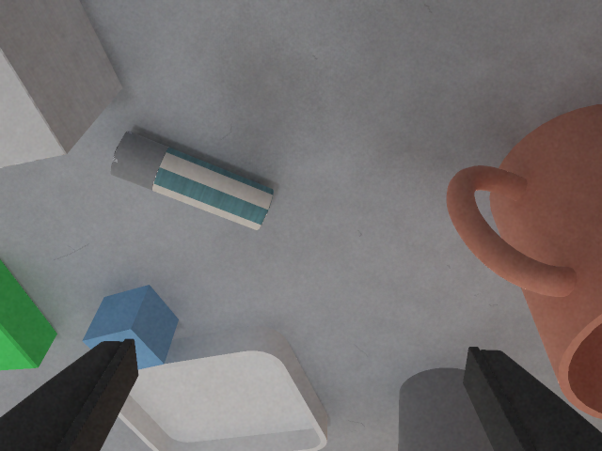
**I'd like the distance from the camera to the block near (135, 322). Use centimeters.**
Close to 26.5 centimetres.

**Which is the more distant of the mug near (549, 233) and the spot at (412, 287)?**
The spot at (412, 287) is the farther one.

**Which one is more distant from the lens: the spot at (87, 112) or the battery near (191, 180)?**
The battery near (191, 180) lies farther out.

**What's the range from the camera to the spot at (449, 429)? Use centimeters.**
Roughly 28.1 centimetres.

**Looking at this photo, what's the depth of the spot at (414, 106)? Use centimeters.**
Around 20.5 centimetres.

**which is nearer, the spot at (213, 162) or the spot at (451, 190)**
The spot at (451, 190) is closest.

